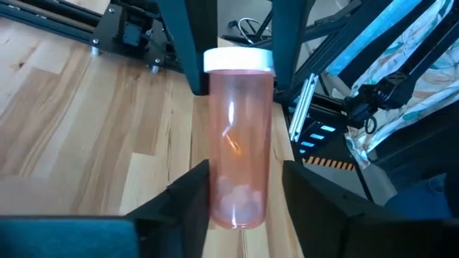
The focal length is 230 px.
(1) Estimate how far from the lens the pale red bottle is.
a. 9.3 centimetres b. 2.5 centimetres c. 4.8 centimetres
Solution: a
(2) How wide does the pale red bottle measure?
a. 5.1 centimetres b. 10.1 centimetres c. 19.9 centimetres d. 2.6 centimetres
Solution: d
(3) Give me a length estimate for the pale red bottle.
a. 10.5 centimetres b. 15.2 centimetres c. 5.0 centimetres d. 7.3 centimetres
Solution: d
